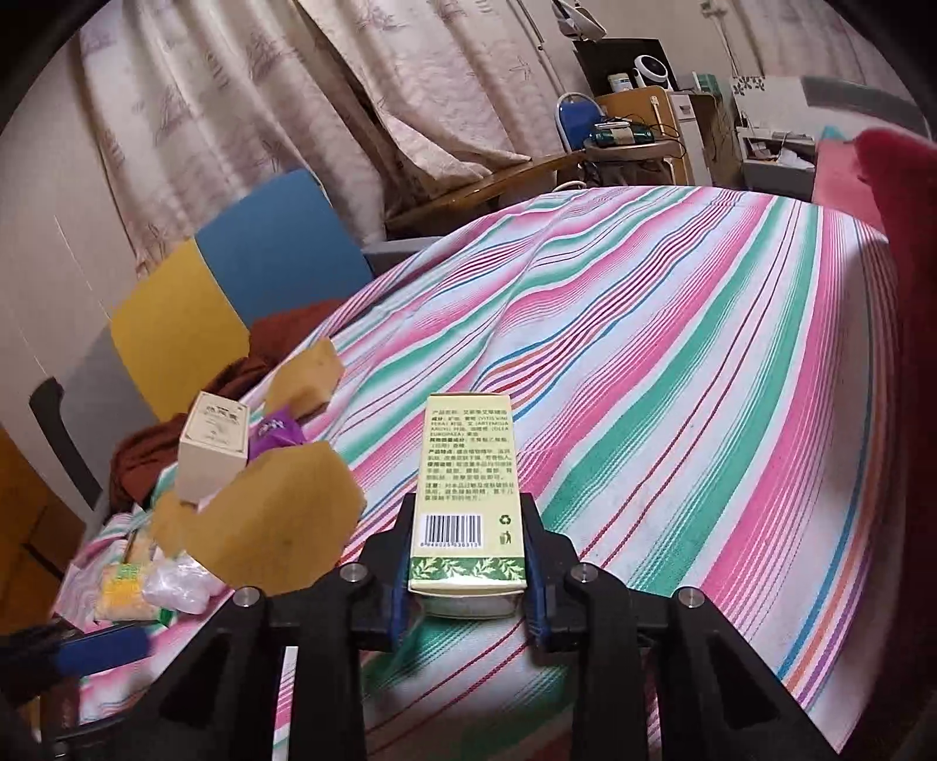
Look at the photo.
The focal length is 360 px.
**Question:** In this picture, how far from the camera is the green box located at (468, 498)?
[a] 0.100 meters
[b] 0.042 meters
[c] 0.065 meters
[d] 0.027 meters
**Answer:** a

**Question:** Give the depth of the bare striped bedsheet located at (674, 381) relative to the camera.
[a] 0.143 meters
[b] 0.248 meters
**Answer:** a

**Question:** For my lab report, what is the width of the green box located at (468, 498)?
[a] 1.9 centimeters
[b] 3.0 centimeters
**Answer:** b

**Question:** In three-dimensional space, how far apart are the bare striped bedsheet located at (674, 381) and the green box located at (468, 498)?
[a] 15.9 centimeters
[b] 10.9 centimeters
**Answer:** b

